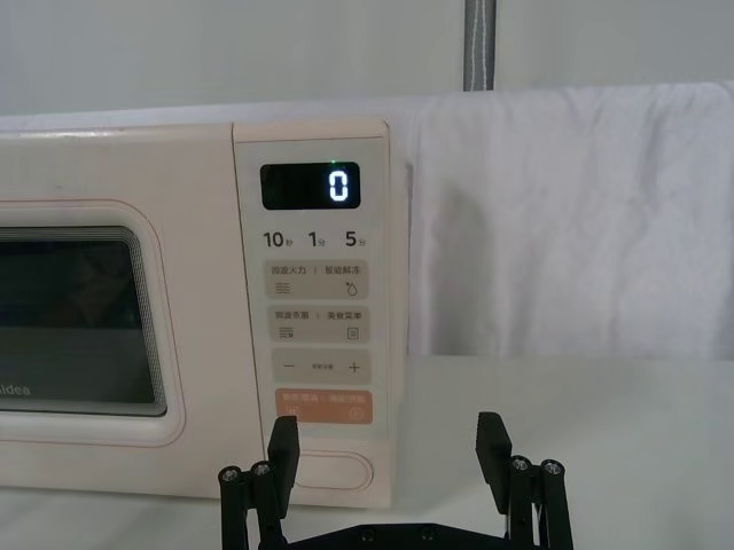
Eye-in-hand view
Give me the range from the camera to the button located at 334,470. 28.2 cm.
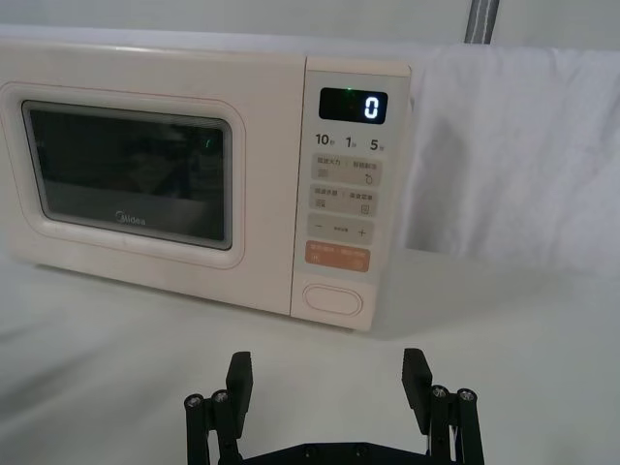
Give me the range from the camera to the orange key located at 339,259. 34.5 cm.
